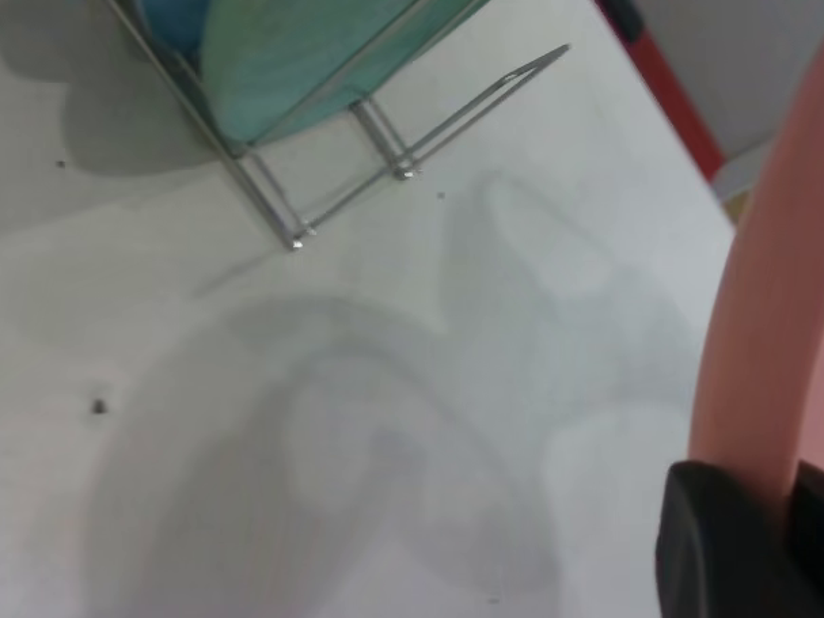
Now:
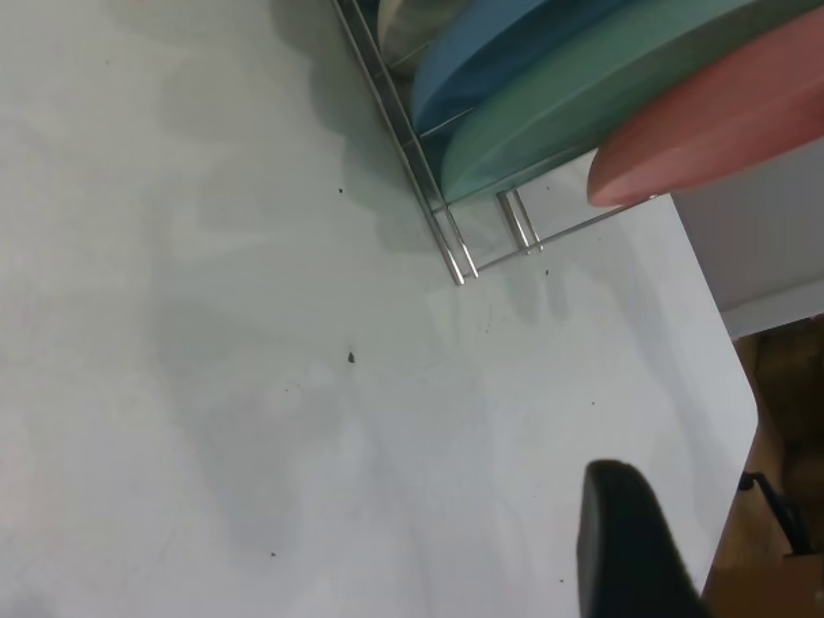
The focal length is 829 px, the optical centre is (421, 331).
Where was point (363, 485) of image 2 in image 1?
[140, 585]
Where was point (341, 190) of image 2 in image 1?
[62, 163]
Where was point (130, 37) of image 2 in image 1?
out of view
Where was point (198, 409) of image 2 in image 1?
out of view
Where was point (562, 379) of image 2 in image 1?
[475, 330]
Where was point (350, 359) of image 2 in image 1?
[98, 409]
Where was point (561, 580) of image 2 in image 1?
[496, 598]
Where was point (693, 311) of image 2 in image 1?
[664, 189]
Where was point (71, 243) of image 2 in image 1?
out of view
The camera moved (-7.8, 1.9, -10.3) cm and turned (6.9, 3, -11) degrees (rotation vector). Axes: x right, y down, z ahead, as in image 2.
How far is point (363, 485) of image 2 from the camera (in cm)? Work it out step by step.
In image 1: (140, 585)
Lens distortion: small
Without the rotation = (140, 585) rotated by (-6.9, -3, 11) degrees = (21, 637)
Parallax in x = 21 - 363 = -342 px
Pixels from centre = 21 - 421 = -400 px
Depth = (focal length × move right - pixels from centre × move ahead) / parallax = (829 × (-7.8) - (-400) × (-10.3)) / (-342) = (-6466.2 - 4120) / (-342) = -10586.2 / (-342) = 31.0 cm
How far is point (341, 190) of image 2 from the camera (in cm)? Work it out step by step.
In image 1: (62, 163)
Lens distortion: small
Without the rotation = (62, 163) rotated by (-6.9, -3, 11) degrees = (48, 193)
Parallax in x = 48 - 341 = -293 px
Pixels from centre = 48 - 421 = -373 px
Depth = (focal length × move right - pixels from centre × move ahead) / parallax = (829 × (-7.8) - (-373) × (-10.3)) / (-293) = (-6466.2 - 3841.9) / (-293) = -10308.1 / (-293) = 35.2 cm
